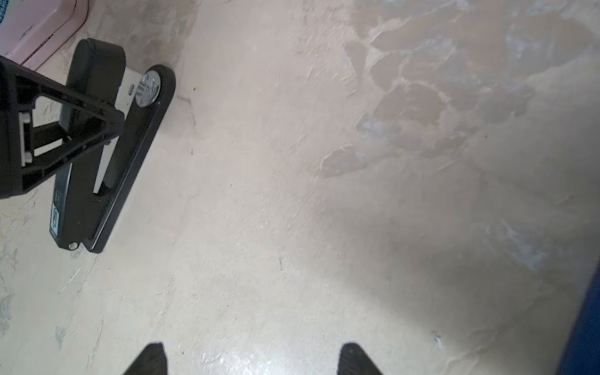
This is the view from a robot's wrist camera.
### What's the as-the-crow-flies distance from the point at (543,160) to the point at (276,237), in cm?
about 12.1cm

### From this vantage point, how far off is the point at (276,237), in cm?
about 18.2cm

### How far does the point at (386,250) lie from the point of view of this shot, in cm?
about 15.8cm

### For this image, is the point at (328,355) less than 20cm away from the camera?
yes

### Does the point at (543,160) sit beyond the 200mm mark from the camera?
no

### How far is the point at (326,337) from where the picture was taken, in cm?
about 16.3cm

